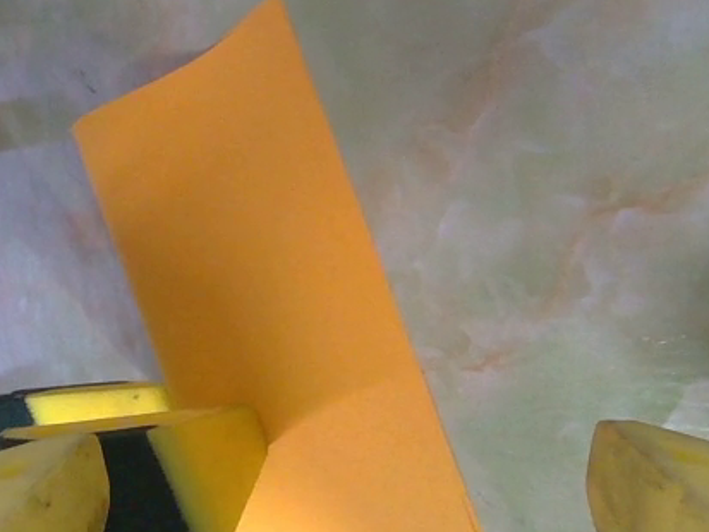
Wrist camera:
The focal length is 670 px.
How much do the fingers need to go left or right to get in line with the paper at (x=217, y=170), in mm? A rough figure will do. 35 mm left.
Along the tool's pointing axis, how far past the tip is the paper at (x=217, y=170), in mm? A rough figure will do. 108 mm.
